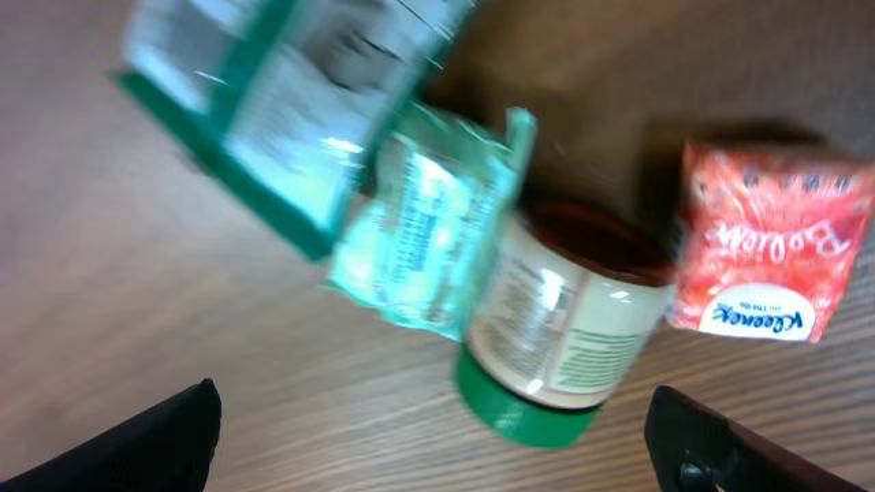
Operator: If you traced a finger across the picture starting from its right side, would it hit the green pouch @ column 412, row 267 after the jar?
Robot: Yes.
Operator: From which side of the photo should a sideways-moving cover start so that the green pouch stays visible longer than the jar, left or right?
Robot: Right.
